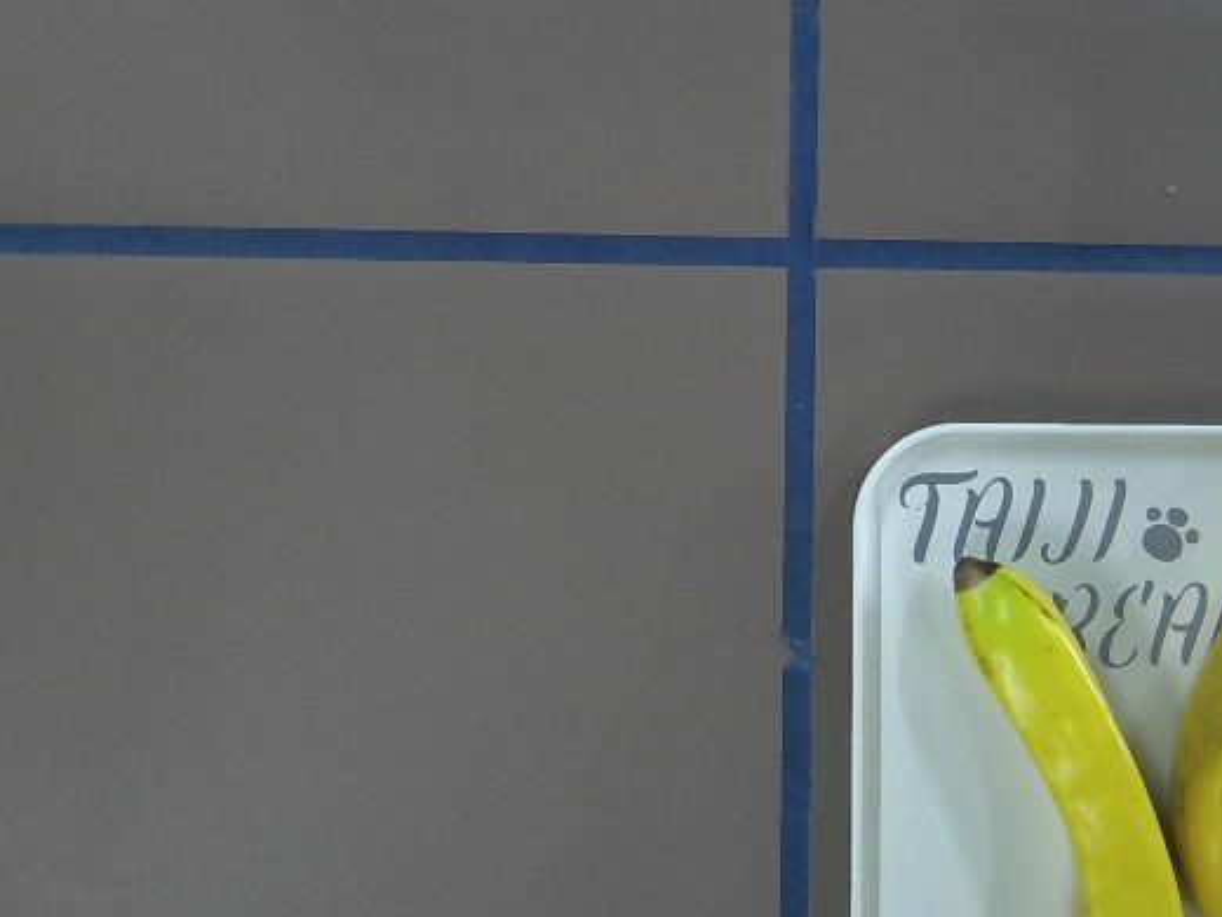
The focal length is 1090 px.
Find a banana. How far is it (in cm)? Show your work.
Location: (1021, 638)
Endpoints: (1033, 754), (1116, 719)
Span in the image = √((1116 - 1033)² + (754 - 719)²) = 90 px
Real span ≈ 2.9 cm
Depth = focal length × real span / span in the image = 1090 × 2.9 / 90 = 35.1 cm
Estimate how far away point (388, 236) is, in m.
0.365
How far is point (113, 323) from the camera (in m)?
0.360
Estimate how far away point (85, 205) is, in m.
0.360
